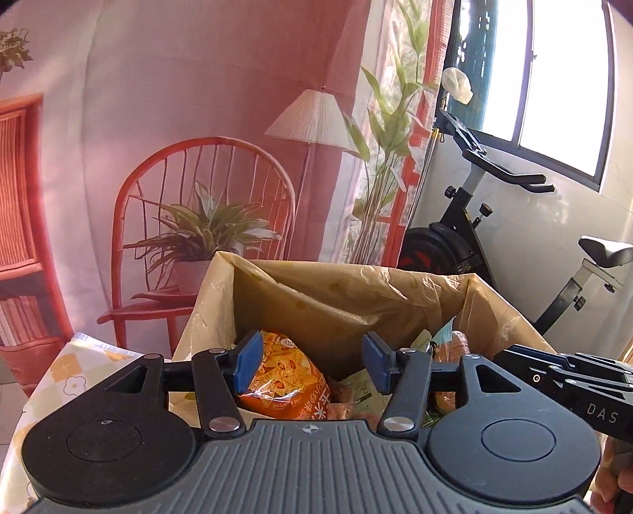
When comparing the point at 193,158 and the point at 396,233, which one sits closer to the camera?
the point at 193,158

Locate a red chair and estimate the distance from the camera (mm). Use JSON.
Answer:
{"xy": [149, 311], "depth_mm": 558}

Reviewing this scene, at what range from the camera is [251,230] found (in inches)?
24.68

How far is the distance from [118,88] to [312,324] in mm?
459

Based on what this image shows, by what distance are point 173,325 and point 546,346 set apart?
2.196 ft

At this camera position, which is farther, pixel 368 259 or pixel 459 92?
pixel 459 92

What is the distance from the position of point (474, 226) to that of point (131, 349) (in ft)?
3.957

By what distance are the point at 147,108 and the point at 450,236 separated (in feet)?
3.670

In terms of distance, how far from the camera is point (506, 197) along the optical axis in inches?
44.34

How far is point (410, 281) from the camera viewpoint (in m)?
0.307

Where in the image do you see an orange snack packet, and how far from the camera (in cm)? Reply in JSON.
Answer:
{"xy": [285, 379], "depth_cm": 23.7}

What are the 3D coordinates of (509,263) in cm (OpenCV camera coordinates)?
(91.6, -2.0, 114.3)

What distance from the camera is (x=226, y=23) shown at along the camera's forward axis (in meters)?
0.371

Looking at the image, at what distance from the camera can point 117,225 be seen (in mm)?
440

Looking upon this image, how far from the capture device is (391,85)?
2.185 feet

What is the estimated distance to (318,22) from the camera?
46.2 cm

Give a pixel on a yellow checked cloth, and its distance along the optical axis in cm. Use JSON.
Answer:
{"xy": [71, 379], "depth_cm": 30.9}

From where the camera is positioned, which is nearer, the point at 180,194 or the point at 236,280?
the point at 236,280

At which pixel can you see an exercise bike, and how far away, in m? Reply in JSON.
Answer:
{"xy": [456, 212], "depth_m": 1.078}

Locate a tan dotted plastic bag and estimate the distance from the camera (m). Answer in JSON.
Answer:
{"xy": [356, 296], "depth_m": 0.309}

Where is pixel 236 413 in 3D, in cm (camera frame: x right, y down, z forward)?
(-1.8, 3.6, 6.6)

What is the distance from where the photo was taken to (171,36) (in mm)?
332
